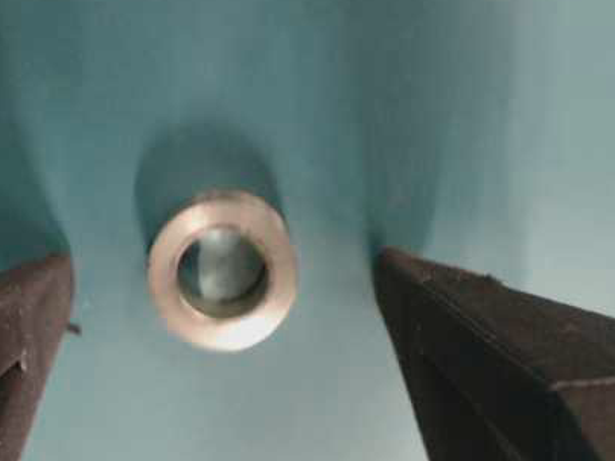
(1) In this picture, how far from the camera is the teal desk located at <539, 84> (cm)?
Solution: 16.9
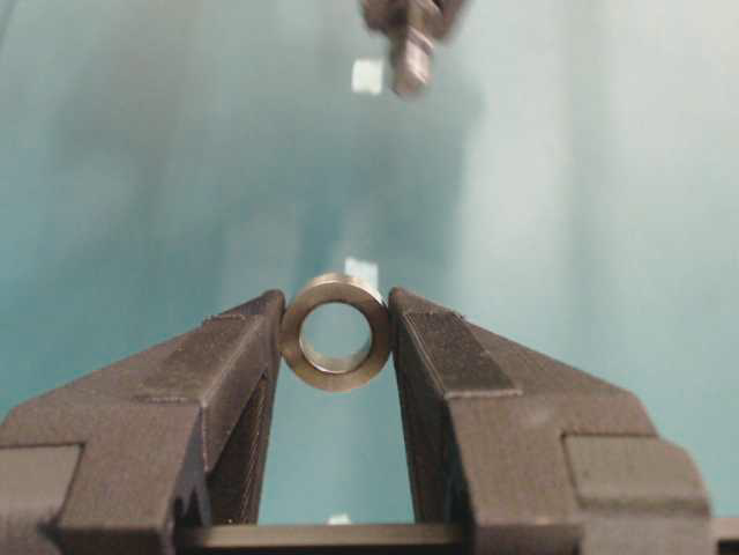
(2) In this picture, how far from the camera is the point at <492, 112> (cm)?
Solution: 30.6
